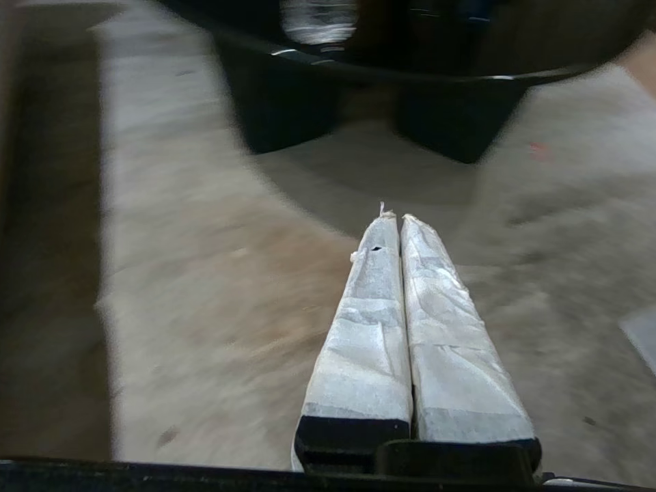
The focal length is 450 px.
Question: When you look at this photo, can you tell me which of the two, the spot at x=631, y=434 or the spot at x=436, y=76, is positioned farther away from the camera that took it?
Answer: spot at x=631, y=434

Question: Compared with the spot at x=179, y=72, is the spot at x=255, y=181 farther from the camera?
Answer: no

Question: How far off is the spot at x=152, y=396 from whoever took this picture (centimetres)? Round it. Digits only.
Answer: 69

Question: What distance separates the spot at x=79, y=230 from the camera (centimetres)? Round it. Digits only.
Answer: 86

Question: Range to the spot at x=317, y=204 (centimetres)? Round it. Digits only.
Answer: 93

